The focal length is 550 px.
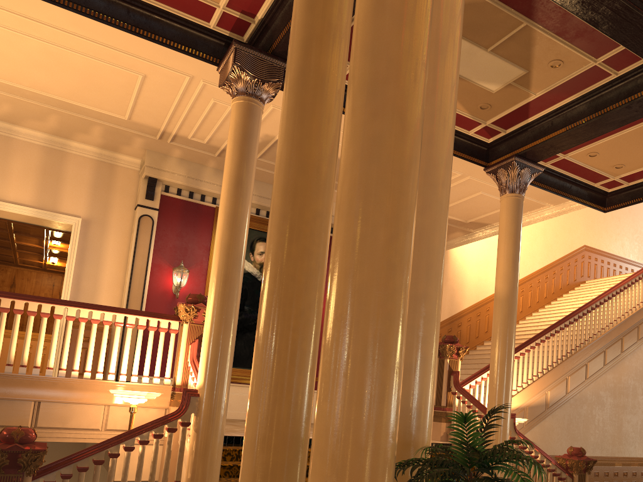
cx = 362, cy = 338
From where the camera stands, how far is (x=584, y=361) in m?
11.0

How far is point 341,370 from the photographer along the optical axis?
6.98ft

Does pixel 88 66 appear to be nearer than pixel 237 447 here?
No

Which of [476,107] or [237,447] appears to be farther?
[476,107]

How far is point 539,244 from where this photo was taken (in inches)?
633

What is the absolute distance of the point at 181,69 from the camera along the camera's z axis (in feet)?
24.1

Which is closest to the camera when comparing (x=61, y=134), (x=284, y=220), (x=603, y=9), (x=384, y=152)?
(x=384, y=152)

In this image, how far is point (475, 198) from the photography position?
36.2 feet

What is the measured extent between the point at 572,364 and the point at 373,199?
31.4 ft

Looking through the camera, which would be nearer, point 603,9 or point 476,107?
point 603,9

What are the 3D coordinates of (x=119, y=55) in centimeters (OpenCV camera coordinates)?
(-325, -369, 713)

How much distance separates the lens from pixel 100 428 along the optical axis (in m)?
6.48

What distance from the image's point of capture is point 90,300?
389 inches

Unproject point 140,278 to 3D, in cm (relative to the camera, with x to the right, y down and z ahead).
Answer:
(-413, -110, 1002)

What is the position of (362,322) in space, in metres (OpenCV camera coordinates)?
(-0.01, -0.06, 2.13)

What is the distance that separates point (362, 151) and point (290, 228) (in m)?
0.80

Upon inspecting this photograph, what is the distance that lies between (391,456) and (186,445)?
4740 millimetres

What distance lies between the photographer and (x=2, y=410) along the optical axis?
19.6 ft

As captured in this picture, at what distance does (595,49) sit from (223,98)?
16.5 ft

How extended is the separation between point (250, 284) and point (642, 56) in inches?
306

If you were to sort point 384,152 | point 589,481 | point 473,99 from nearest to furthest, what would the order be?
1. point 384,152
2. point 473,99
3. point 589,481

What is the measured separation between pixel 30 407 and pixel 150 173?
539cm

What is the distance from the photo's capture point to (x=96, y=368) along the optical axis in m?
9.86
